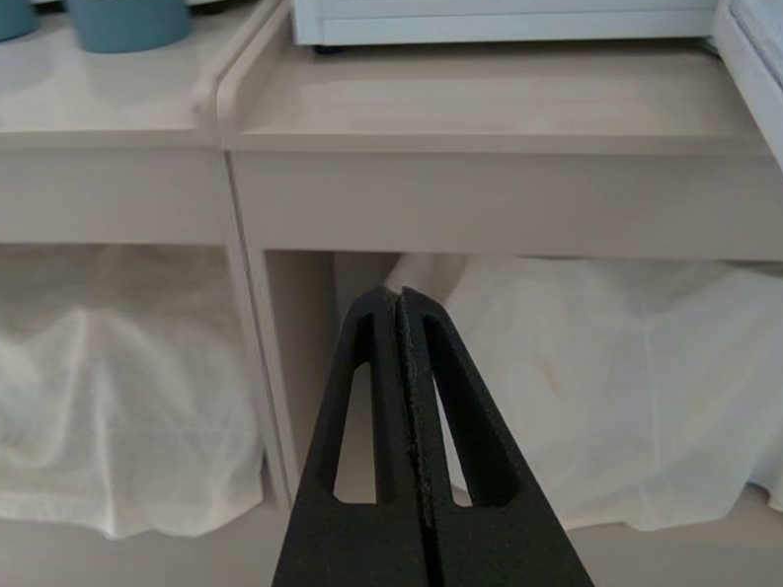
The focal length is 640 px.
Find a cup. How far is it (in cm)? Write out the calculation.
Location: (125, 18)
Opposite edges: (71, 20), (189, 20)
Span in pixels = 189 − 71 = 118 px
Real span ≈ 11.3 cm
Distance from the camera = focal length × real span / span in pixels = 640 × 11.3 / 118 = 61.3 cm
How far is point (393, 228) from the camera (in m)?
0.507
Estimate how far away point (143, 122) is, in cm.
48.6
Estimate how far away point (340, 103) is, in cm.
49.4
